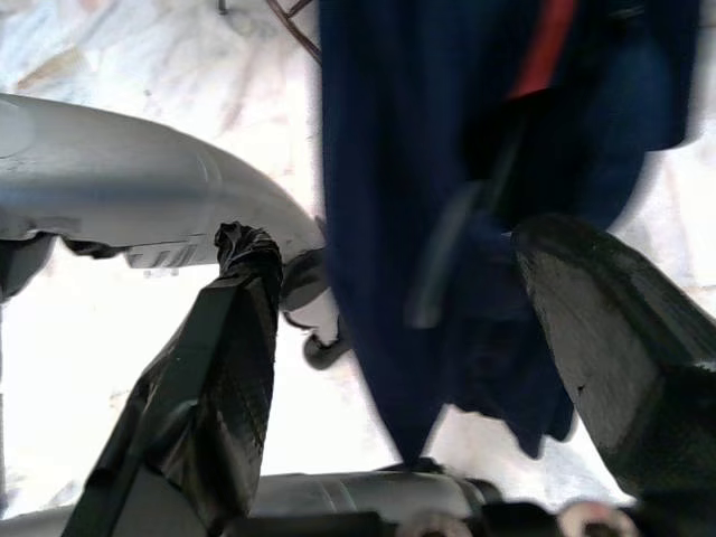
What's the z-distance of the spot at (36, 489) from the camera (millimeters)? Reply in plain English. The depth is 856 mm.
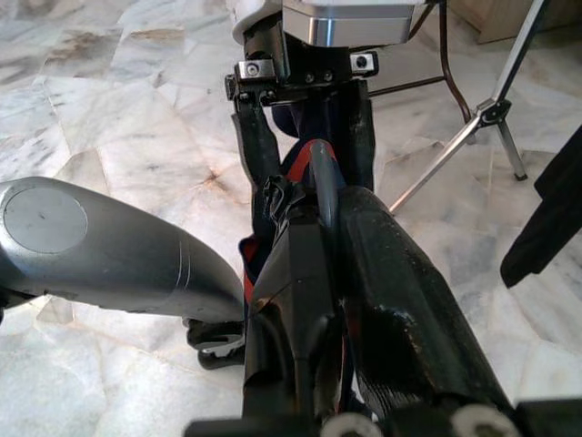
What's the z-distance of the spot at (120, 102) from the camera (millimeters)? Reply in plain English. The depth is 1311 mm.
